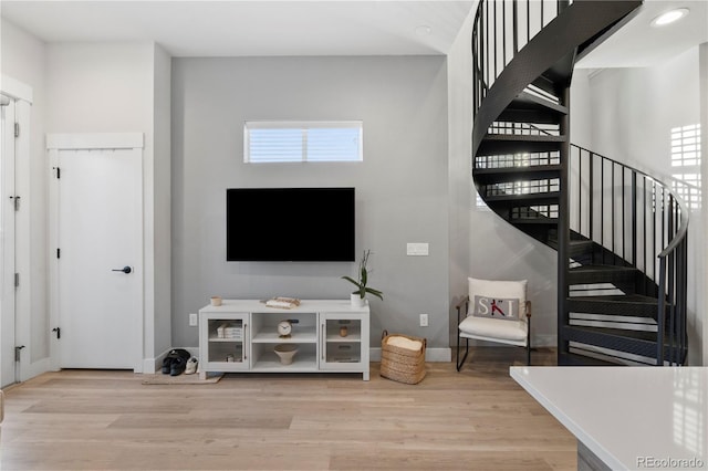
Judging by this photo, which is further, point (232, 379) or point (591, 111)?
point (591, 111)

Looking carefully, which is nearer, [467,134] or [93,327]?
[93,327]

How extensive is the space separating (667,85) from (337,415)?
397cm

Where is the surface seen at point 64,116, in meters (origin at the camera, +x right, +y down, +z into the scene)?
(-2.69, -1.11, 3.22)

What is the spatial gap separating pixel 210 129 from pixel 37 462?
2822 millimetres

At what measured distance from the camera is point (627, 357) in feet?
10.3

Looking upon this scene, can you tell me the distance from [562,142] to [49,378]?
15.9 feet

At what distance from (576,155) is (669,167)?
3.06 feet

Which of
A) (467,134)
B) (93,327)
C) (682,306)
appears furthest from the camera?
(467,134)

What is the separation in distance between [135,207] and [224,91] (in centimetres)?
142

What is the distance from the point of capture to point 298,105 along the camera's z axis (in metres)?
3.48

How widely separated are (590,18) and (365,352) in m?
2.84

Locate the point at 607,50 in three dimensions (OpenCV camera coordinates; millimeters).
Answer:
(2096, -1530, 2855)

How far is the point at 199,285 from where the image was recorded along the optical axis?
3.49 meters

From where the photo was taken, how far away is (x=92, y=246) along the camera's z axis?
10.6 ft

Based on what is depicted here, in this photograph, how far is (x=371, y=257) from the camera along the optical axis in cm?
346

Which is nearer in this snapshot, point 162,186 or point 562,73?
point 562,73

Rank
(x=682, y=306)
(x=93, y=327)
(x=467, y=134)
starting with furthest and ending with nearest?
1. (x=467, y=134)
2. (x=93, y=327)
3. (x=682, y=306)

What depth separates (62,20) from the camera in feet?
9.62

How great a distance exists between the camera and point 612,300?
2906mm

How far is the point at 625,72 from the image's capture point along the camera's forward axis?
3551 millimetres

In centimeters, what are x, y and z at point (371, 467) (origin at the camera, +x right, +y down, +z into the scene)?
(9, 128, 192)

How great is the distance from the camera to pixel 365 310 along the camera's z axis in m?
3.08
